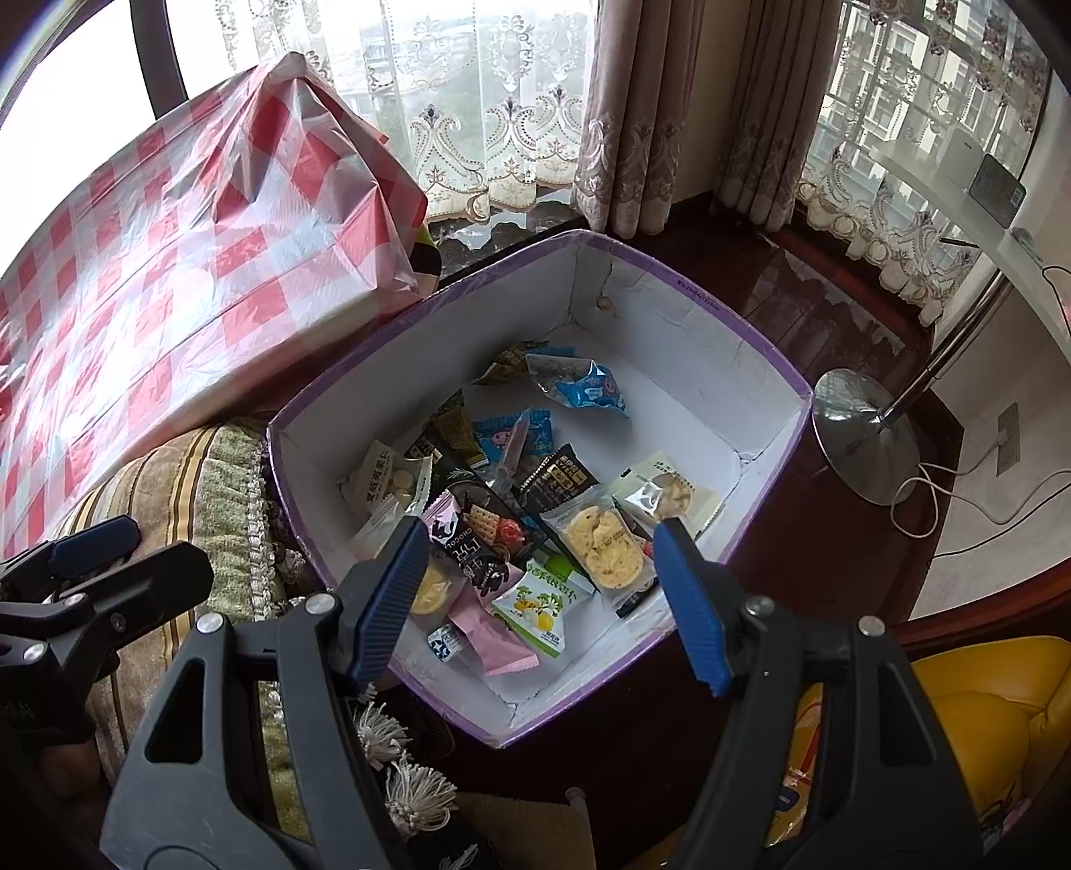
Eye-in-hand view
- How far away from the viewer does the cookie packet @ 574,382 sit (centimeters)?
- 33.6 cm.
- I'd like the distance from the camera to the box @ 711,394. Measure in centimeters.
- Depth: 33.8 cm.
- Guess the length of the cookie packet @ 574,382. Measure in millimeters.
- 75 mm, roughly.
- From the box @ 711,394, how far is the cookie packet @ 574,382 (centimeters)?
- Approximately 12.1 cm.
